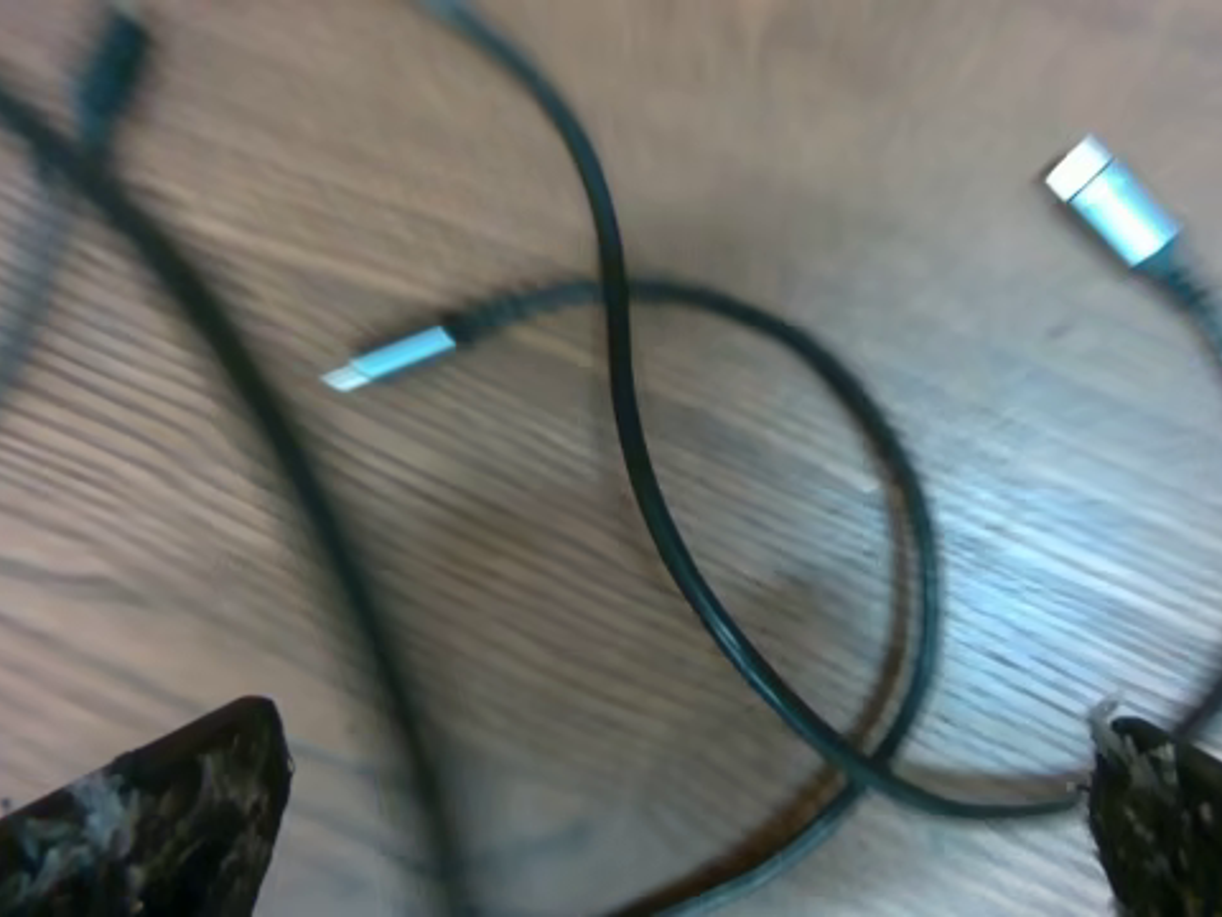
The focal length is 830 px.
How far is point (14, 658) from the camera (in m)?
0.193
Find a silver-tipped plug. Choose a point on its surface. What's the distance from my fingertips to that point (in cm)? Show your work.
Where the fingertips would meet: pixel (694, 753), depth: about 9.5 cm
Silver-tipped plug: pixel (1093, 182), depth: about 19.0 cm
Ahead = object depth - fingertip depth = 19.0 - 9.5 = 9.5 cm
Right of the fingertips: about 9.1 cm
Down from the fingertips: about -9.8 cm
Total distance = sqrt(ahead^2 + right^2 + down^2) = sqrt(9.5^2 + 9.1^2 + (-9.8)^2) = 16.4 cm
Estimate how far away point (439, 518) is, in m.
0.191
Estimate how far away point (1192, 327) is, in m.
0.186
